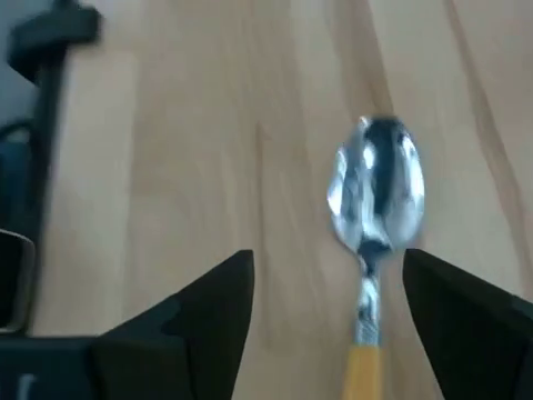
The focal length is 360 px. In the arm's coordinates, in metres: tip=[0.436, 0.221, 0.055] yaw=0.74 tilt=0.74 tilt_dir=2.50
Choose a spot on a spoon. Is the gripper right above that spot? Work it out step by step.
Spoon: at (375, 190)
Where the gripper would land: (335, 284)
Offset right in the image ≈ 0.018 m
Offset up in the image ≈ 0.036 m
Image right, in the arm's axes = (cos(yaw), sin(yaw)) = (cos(0.74), sin(0.74)) = (0.738, 0.674)
Image up, in the arm's axes = (-sin(yaw), cos(yaw)) = (-0.674, 0.738)
Move = offset right · image right + offset up · image up = 0.018 · (0.738, 0.674) + 0.036 · (-0.674, 0.738) = (-0.011, 0.039) m
Goal = tip + move = (0.436, 0.221) + (-0.011, 0.039) = (0.425, 0.260) m
Length of the move = √((-0.011)² + 0.039²) = 0.041 m
Lined up (within 0.02 m)? 0.041 ≥ 0.02, so no
